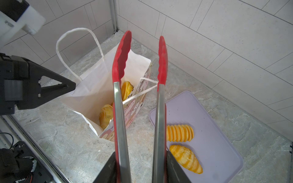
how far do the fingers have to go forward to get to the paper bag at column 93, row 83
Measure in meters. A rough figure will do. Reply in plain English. In the pointing direction, the distance still to close between the jaws and the paper bag at column 93, row 83 is 0.21 meters.
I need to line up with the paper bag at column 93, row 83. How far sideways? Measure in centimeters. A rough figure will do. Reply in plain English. In the left-right direction, the paper bag at column 93, row 83 is displaced from the claw by 13 centimeters left.
